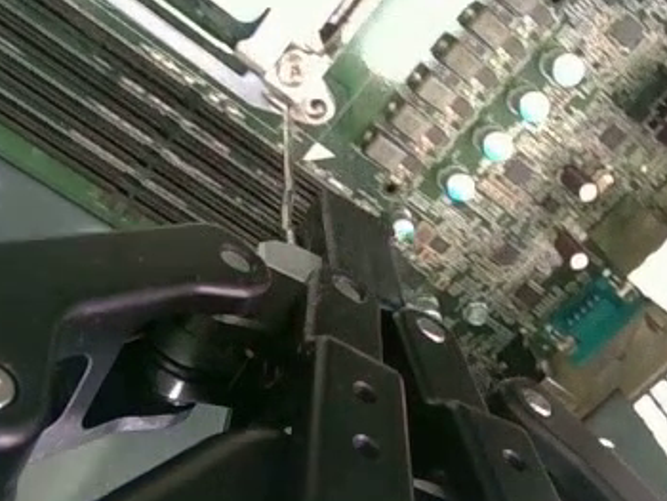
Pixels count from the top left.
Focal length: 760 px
Input: Tell me which of the spot at (174, 305) and the spot at (570, 27) is more distant from the lens.
Output: the spot at (570, 27)
Input: Tell me the distance from the viewpoint to the spot at (313, 98). Roughly is fine. Spell it out.
Output: twenty-one centimetres
Input: Depth check: is the spot at (246, 313) in front of the spot at (591, 311) from the camera's point of view? (Y/N)
Output: Y
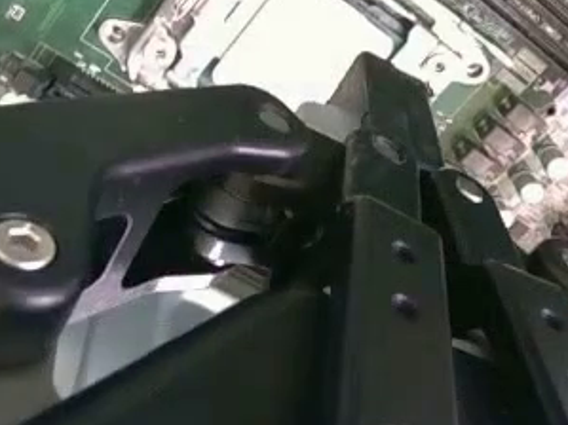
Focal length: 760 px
Input: Tell me which of the spot at (94, 281) and the spot at (196, 376) is more distant from the lens.
Output: the spot at (94, 281)
Input: Tell me the distance from the viewpoint to the spot at (215, 346). Roughly is fine. Spell it out.
Output: eight centimetres
Input: Depth check: is the spot at (299, 348) in front of the spot at (234, 71) from the camera's point of view? (Y/N)
Output: Y
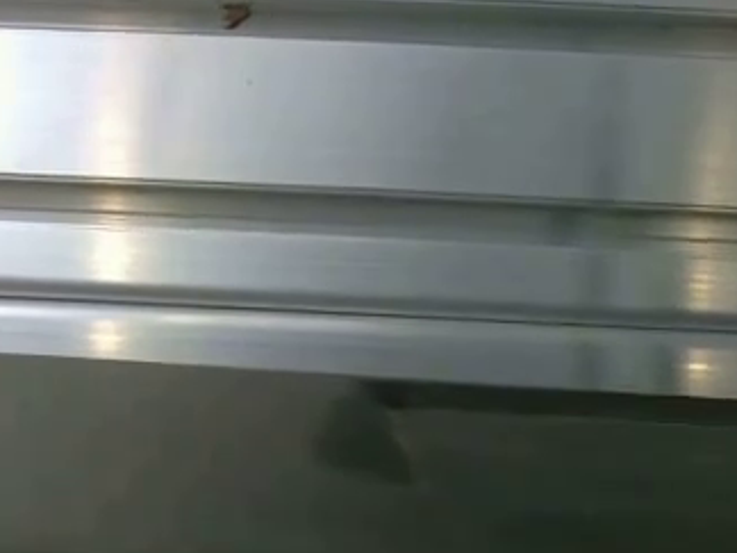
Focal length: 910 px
Input: Tell me the distance from the viewpoint to the spot at (253, 149). Roughly is fine. Spell it out.
Output: twenty centimetres
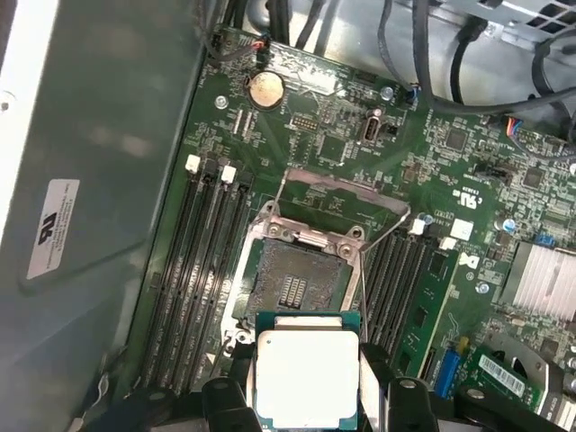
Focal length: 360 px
Input: Tell me the distance from the viewpoint to the spot at (319, 48). Roughly is fine. Spell it out.
Output: twenty-three centimetres
